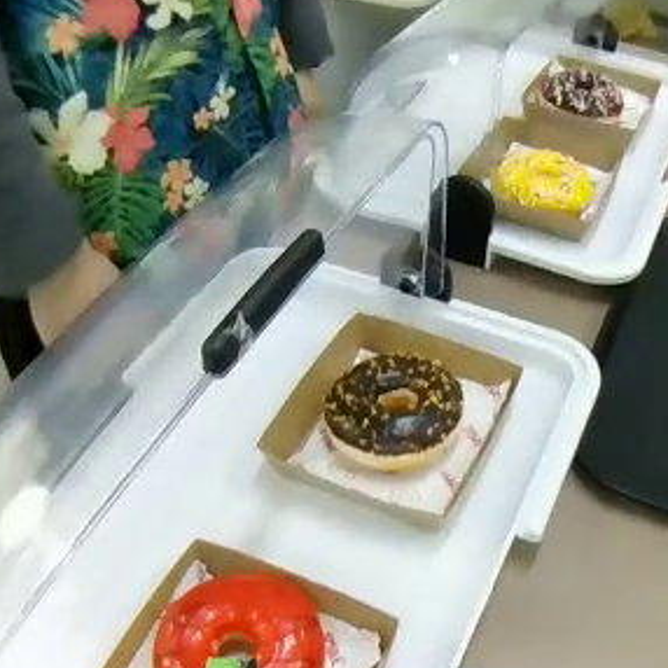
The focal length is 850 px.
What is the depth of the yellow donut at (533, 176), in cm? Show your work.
True span ≈ 9.1 cm
Opposite edges: (496, 171), (595, 188)
Apparent span = √((595 − 496)² + (188 − 171)²) = 100 px
Distance = focal length × true span ÷ apparent span = 850 × 9.1 ÷ 100 = 77.3 cm
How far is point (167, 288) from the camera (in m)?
0.398
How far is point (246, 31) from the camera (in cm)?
69.4
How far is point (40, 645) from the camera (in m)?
0.448
